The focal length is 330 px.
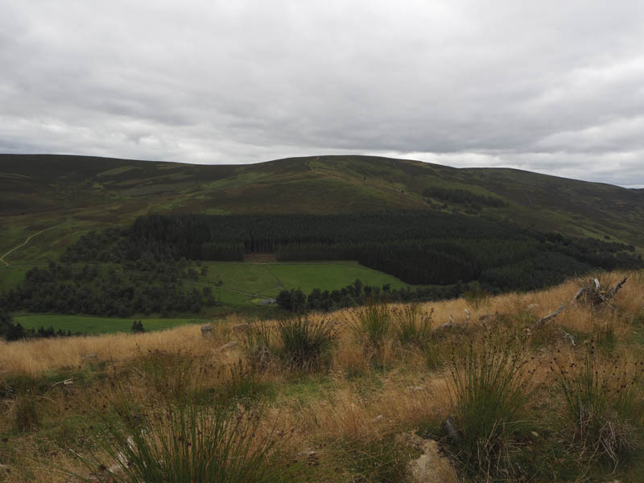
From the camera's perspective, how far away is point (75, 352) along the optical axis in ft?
31.1

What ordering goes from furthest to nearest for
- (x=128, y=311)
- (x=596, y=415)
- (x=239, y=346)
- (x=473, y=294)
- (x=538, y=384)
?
1. (x=128, y=311)
2. (x=473, y=294)
3. (x=239, y=346)
4. (x=538, y=384)
5. (x=596, y=415)

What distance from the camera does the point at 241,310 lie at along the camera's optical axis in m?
75.6

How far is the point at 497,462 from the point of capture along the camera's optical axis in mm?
3289

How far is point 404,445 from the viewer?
359 cm

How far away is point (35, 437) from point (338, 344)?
19.0 ft

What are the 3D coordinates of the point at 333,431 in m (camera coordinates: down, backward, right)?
(2.34, -4.02, 0.14)

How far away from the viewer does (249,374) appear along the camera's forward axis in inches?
229

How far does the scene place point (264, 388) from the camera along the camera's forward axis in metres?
5.81

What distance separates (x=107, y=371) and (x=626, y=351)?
10.9 m

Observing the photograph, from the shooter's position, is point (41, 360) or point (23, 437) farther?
point (41, 360)

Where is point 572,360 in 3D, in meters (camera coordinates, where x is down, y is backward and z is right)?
(1.95, -5.34, 4.12)

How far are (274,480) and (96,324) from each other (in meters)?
79.8

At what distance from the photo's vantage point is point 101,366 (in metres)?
8.45

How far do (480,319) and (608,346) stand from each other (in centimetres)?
300

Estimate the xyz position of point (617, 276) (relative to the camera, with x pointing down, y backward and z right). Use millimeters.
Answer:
(1325, -12305, 11162)

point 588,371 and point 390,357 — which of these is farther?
point 390,357

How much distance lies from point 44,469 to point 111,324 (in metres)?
77.0

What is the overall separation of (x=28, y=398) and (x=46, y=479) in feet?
11.1

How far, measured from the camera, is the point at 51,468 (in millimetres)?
3627

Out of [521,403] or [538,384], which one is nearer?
[521,403]

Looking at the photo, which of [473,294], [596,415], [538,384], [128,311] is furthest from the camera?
[128,311]

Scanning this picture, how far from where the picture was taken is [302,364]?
7.06m
